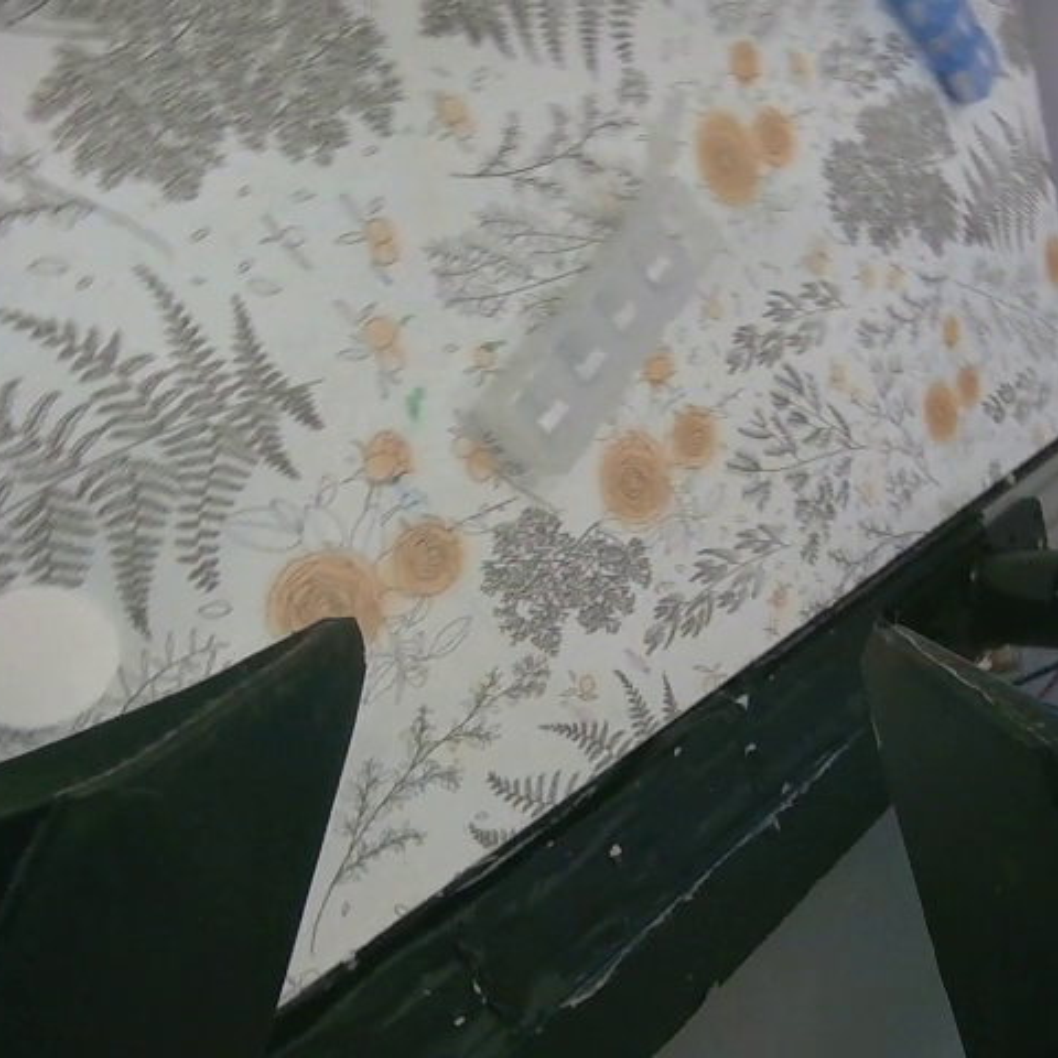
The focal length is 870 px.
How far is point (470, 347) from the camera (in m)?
0.329
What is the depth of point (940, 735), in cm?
11.5
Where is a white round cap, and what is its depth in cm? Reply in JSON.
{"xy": [34, 660], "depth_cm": 23.8}
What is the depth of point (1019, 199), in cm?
61.8
